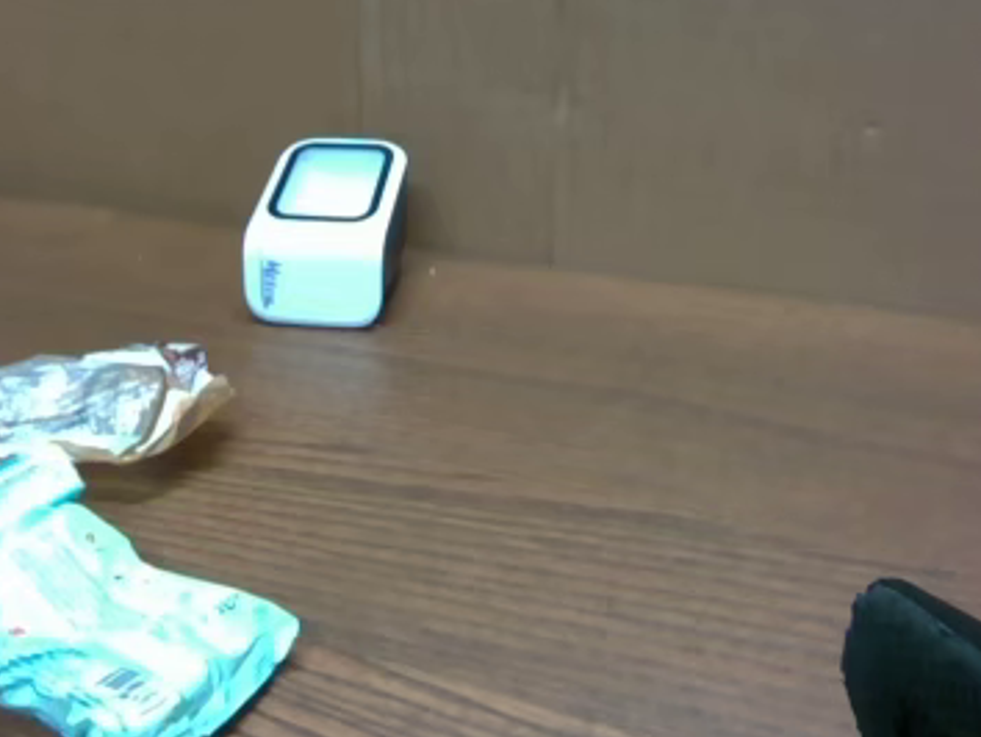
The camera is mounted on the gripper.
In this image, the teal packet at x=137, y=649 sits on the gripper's left.
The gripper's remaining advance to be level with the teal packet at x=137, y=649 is 14.8 centimeters.
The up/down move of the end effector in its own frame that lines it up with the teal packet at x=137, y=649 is 16.1 centimeters down.
